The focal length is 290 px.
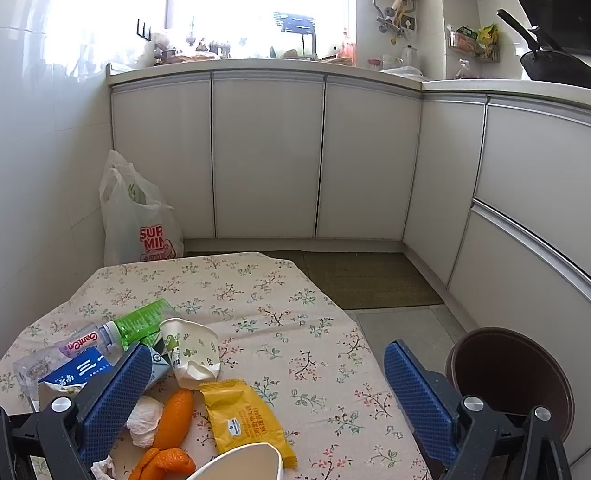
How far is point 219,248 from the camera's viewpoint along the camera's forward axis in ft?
3.78

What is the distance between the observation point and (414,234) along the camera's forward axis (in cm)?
112.9

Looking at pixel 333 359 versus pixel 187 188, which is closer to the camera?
pixel 333 359

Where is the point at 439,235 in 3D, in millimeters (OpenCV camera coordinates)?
(522, -26, 946)

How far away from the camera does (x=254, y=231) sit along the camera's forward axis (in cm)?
113.6

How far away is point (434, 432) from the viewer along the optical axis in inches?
2.49

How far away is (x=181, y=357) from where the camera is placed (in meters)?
0.29

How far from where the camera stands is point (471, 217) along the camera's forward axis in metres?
0.76

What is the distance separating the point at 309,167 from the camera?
1051 mm

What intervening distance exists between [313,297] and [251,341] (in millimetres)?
156

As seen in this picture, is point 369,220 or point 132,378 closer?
point 132,378

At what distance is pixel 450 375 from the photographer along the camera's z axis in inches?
12.31

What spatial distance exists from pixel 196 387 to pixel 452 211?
0.91 m

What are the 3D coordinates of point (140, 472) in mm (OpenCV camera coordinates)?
(-142, 218, 172)

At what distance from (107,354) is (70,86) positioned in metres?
0.80

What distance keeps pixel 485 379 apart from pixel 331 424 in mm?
357

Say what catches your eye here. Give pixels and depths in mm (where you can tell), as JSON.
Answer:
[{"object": "brown bin", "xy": [510, 379]}, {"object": "yellow wrapper", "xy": [245, 415], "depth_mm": 265}]

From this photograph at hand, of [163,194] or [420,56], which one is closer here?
[163,194]
